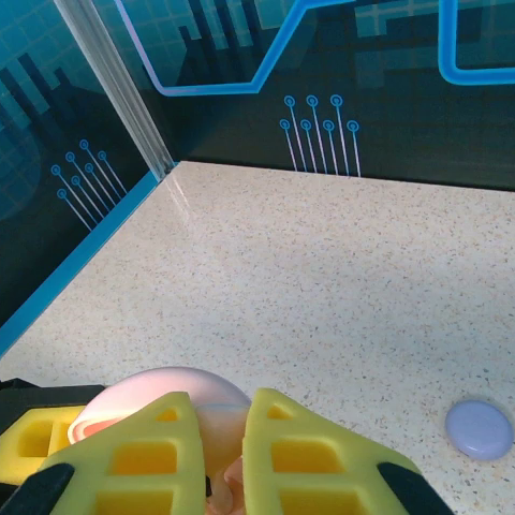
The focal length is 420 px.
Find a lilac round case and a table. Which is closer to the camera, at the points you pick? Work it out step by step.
Lilac round case: at (479, 429), depth ≈ 34.7 cm
Table: at (323, 269), depth ≈ 54.4 cm
Comparison: 34.7 < 54.4
Answer: lilac round case
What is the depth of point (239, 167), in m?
0.77
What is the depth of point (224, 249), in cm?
63.6
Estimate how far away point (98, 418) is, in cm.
10.0
